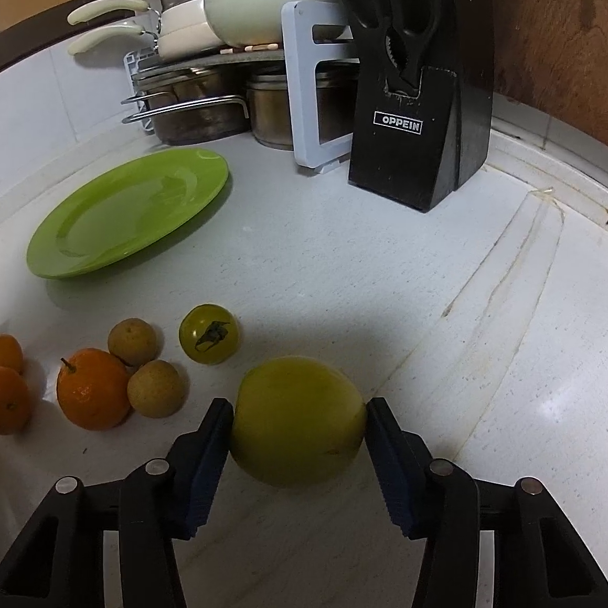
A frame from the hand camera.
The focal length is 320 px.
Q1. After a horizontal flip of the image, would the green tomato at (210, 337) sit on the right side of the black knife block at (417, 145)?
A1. yes

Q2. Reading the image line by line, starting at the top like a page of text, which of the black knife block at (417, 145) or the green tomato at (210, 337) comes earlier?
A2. the black knife block

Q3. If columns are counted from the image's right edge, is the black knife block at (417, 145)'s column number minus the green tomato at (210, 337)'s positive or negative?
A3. negative

